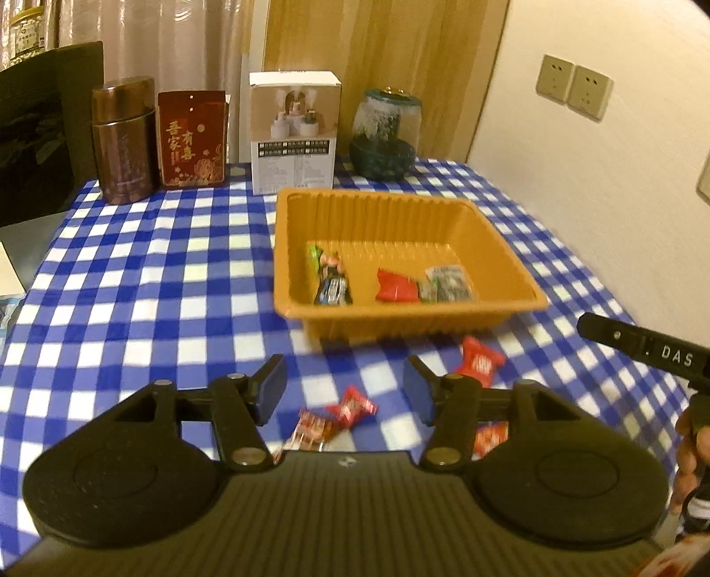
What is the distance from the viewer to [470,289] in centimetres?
40.6

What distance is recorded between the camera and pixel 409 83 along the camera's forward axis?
1.942 feet

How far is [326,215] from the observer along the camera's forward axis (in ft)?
1.381

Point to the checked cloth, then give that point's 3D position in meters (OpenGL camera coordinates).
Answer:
[155, 289], at (-0.214, -0.010, -0.329)

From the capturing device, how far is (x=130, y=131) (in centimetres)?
38.1

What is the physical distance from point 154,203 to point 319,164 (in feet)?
0.908

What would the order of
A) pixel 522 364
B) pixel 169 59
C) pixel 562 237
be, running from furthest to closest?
pixel 169 59 > pixel 562 237 > pixel 522 364

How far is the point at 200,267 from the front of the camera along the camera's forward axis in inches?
14.50

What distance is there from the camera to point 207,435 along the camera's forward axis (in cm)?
22.5

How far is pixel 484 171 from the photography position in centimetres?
72.6

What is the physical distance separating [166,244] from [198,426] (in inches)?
10.16

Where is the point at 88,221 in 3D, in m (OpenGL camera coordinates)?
(-0.403, 0.091, -0.396)

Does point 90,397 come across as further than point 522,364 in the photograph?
No

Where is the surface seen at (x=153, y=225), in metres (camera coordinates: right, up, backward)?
(-0.276, 0.079, -0.413)

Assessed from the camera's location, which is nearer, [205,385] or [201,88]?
[205,385]

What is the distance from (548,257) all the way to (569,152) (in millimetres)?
215

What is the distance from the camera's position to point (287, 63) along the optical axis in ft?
1.621

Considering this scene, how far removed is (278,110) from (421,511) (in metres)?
0.493
